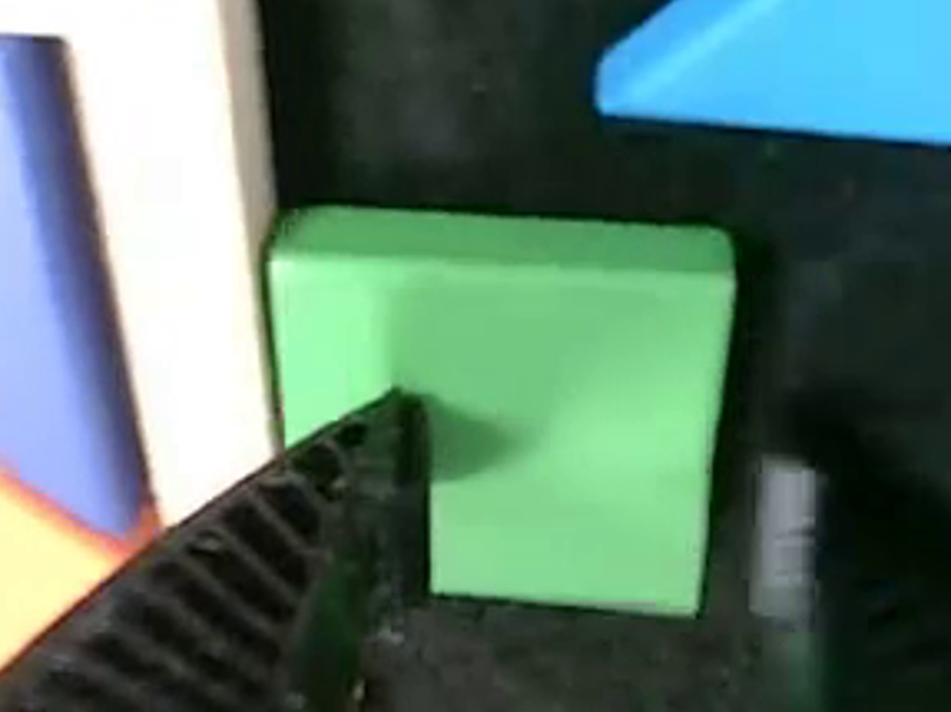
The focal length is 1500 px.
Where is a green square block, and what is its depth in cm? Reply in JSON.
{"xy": [561, 346], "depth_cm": 11.8}
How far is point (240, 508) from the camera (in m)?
0.11
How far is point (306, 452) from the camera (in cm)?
11.6
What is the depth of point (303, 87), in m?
0.11
